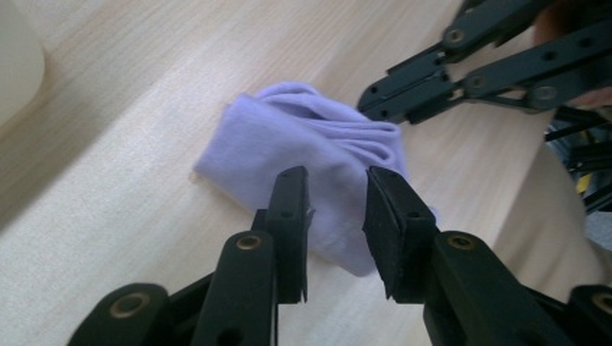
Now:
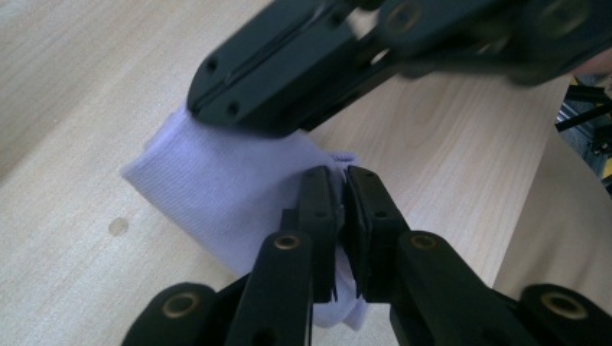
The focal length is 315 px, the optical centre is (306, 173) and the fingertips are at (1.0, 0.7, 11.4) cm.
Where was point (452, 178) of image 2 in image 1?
[462, 166]
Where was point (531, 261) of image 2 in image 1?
[513, 251]
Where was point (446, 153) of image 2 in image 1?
[459, 145]
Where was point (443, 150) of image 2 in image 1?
[457, 142]
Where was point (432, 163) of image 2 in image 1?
[447, 152]
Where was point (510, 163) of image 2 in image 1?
[508, 159]
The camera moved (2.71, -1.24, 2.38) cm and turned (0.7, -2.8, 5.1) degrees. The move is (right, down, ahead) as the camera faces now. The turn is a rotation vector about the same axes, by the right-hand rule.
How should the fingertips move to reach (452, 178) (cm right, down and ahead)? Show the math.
In image 1: (462, 166)
Lens distortion: small
With the camera's turn undone = (462, 166) rotated by (-0.7, 2.8, -5.1) degrees = (480, 155)
Parallax in x = 480 - 452 = 28 px
Pixels from centre = 480 - 306 = 174 px
Depth = (focal length · move right - pixels from centre · move ahead) / parallax = (315 · 2.71 - 174 · 2.38) / 28 = (853.65 - 414.12) / 28 = 439.53 / 28 = 15.7 cm
Right of the camera = (x - centre x) · depth / focal length = (452 - 306) · 15.7 / 315 = 7.3 cm
Down from the camera = (y - centre y) · depth / focal length = (178 - 173) · 15.7 / 315 = 0.2 cm
From the fingertips = (right, down, depth) - fingertips = (7.3, 0.2, 15.7) - (1.0, 0.7, 11.4) = (6.3, -0.5, 4.3) cm
Would closing now pinch that exact spot? no
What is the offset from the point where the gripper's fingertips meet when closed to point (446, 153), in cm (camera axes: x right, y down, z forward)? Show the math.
In image 1: (459, 145)
Lens distortion: small
With the camera's turn undone = (459, 145) rotated by (-0.7, 2.8, -5.1) degrees = (475, 134)
Parallax in x = 475 - 446 = 29 px
Pixels from centre = 475 - 306 = 169 px
Depth = (focal length · move right - pixels from centre · move ahead) / parallax = (315 · 2.71 - 169 · 2.38) / 29 = (853.65 - 402.22) / 29 = 451.43 / 29 = 15.6 cm
Right of the camera = (x - centre x) · depth / focal length = (446 - 306) · 15.6 / 315 = 6.9 cm
Down from the camera = (y - centre y) · depth / focal length = (153 - 173) · 15.6 / 315 = -1.0 cm
From the fingertips = (right, down, depth) - fingertips = (6.9, -1.0, 15.6) - (1.0, 0.7, 11.4) = (5.9, -1.7, 4.2) cm
Would closing now pinch that exact spot? no
